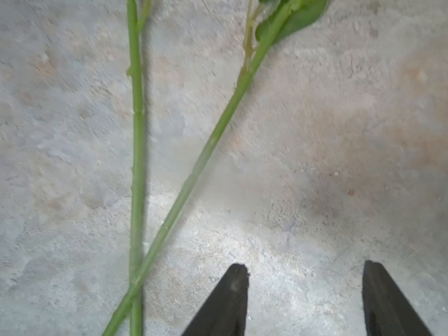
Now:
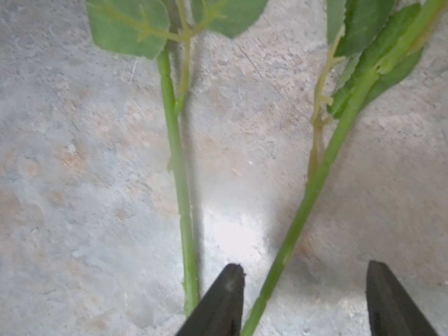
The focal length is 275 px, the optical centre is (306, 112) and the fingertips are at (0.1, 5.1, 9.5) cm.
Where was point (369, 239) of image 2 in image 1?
[282, 140]
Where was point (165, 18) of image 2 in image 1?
out of view
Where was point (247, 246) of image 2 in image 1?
[188, 141]
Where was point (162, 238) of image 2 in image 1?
[117, 135]
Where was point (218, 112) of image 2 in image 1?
[172, 36]
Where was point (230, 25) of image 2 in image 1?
out of view
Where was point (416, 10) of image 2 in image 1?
out of view
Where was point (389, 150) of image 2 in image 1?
[301, 74]
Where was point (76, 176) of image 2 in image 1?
[46, 81]
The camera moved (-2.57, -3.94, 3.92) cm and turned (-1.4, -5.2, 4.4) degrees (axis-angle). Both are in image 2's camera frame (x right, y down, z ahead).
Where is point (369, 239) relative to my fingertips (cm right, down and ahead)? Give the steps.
Same point in image 1: (282, 140)
Lens distortion: small
Without the rotation = (282, 140) rotated by (1.4, 5.2, -4.4) degrees = (309, 134)
Parallax in y = 134 - 239 = -105 px
Pixels from centre = 134 - 112 = 22 px
Depth = (focal length * move down - pixels from centre * move ahead) / parallax = (275 * (-3.94) - 22 * 3.92) / (-105) = (-1083.5 - 86.24) / (-105) = -1169.74 / (-105) = 11.1 cm
Right of the camera ≈ 2.6 cm
Down from the camera ≈ 4.8 cm
From the fingertips = (right, down, depth) - fingertips = (2.6, 4.8, 11.1) - (0.1, 5.1, 9.5) = (2.5, -0.3, 1.6) cm
Is that point where the fingertips would close? no
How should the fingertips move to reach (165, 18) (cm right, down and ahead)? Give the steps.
Same point in image 1: out of view, so can't triangulate
Depth by eye ≈ 11.8 cm
Right of the camera ≈ -6.1 cm
Down from the camera ≈ -3.8 cm
From the fingertips = (right, down, depth) - fingertips = (-6.1, -3.8, 11.8) - (0.1, 5.1, 9.5) = (-6.2, -8.9, 2.3) cm
Is that point where the fingertips would close? no
